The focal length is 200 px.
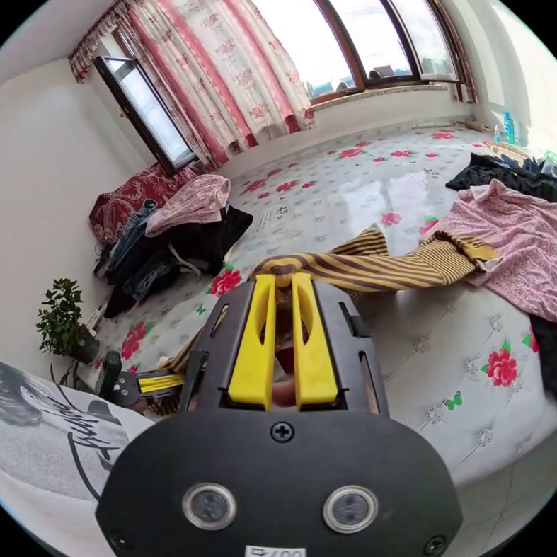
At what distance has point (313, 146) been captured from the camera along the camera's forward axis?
1820 millimetres

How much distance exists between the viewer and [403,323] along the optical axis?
0.440 m

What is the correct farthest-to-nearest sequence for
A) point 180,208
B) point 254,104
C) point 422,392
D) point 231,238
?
point 254,104
point 231,238
point 180,208
point 422,392

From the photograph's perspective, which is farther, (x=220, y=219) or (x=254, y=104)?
(x=254, y=104)

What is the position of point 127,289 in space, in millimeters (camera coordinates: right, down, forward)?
(-920, 65, 994)

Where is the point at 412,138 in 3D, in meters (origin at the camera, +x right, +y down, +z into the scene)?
(1.211, -1.239, 1.270)

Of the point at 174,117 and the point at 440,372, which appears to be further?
the point at 174,117

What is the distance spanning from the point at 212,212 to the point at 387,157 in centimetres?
125.8

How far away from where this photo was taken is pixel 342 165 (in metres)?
1.300

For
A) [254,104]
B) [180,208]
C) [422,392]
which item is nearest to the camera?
[422,392]

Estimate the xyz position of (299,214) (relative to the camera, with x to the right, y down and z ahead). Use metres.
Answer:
(0.116, -0.347, 1.035)

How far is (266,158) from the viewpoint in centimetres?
199.8

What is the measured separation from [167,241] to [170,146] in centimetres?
170.3

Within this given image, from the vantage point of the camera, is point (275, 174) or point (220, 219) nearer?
point (220, 219)

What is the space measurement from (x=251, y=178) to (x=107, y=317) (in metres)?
1.916

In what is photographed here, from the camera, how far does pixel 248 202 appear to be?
1508 mm

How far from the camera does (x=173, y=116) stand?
5.186 feet

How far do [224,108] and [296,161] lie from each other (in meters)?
0.926

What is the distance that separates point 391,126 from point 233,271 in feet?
7.155

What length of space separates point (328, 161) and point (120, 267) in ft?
5.606

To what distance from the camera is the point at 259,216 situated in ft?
4.032

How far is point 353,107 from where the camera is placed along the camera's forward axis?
1.466m

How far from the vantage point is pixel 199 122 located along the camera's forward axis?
1.609m
